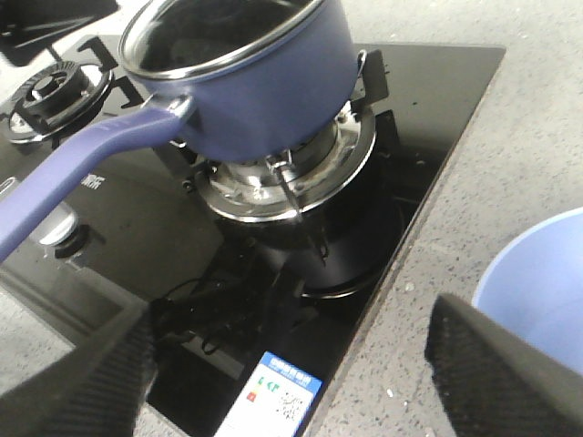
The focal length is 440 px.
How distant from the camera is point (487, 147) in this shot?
35.5 cm

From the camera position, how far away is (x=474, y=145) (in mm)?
362

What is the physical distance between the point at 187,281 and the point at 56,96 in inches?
16.33

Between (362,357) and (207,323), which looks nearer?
(362,357)

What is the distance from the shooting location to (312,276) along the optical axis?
1.077ft

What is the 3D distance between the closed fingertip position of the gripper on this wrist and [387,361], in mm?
178

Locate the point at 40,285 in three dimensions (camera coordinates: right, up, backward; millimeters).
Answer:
(-239, -72, -422)

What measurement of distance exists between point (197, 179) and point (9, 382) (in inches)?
8.87

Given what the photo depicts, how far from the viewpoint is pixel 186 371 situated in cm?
31.1

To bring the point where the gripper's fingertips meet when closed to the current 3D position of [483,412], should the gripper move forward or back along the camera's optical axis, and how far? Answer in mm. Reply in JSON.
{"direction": "back", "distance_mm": 30}

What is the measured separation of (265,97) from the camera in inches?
11.23

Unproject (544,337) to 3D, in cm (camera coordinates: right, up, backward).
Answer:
(13.3, -6.9, -24.1)

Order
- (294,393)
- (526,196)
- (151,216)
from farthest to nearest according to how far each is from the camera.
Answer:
(151,216) → (526,196) → (294,393)

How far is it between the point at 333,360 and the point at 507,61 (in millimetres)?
315

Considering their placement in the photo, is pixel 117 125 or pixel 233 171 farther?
pixel 233 171

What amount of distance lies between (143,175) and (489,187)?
1.130ft

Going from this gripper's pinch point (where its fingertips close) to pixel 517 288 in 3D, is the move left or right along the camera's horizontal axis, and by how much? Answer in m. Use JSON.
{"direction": "right", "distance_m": 0.113}

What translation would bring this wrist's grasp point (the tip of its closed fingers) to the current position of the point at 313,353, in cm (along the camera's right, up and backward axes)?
(1.1, -6.2, -17.2)

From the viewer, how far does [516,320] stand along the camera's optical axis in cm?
23.3

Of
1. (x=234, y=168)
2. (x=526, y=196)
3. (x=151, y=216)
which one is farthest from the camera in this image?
(x=151, y=216)

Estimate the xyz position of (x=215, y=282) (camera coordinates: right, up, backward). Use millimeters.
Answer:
(-63, -59, -356)

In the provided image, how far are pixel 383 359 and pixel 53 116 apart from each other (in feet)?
1.878

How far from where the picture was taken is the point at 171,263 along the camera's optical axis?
0.385 m

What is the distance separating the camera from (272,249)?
0.357m

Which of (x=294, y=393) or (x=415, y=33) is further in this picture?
(x=415, y=33)

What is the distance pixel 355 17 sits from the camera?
1.824ft

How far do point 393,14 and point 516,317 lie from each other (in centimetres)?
41.4
